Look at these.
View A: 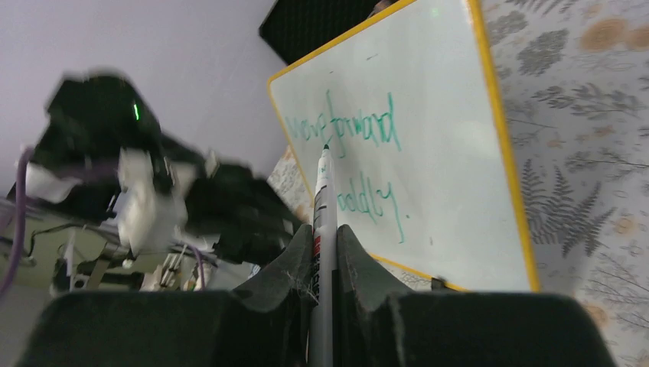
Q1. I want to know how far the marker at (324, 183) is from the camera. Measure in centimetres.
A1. 15.4

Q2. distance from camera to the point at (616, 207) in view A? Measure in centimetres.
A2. 28.7

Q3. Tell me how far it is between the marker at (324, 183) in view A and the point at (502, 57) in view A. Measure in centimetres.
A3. 41.6

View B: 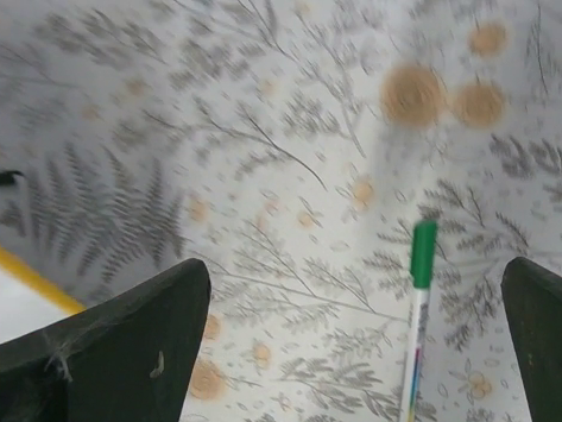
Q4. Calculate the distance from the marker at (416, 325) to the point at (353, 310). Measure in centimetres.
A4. 4.1

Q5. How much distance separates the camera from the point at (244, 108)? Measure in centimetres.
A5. 34.6

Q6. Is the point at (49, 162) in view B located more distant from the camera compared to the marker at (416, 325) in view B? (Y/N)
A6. Y

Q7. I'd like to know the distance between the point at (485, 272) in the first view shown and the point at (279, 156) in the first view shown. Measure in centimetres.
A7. 77.9

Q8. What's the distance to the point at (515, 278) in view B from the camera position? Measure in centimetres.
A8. 13.1

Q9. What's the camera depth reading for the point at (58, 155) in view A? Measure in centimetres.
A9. 30.7

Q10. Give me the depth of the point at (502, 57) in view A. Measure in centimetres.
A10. 44.5

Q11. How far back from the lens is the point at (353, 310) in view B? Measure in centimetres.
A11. 33.2

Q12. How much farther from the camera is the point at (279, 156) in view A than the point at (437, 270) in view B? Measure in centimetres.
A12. 69.4

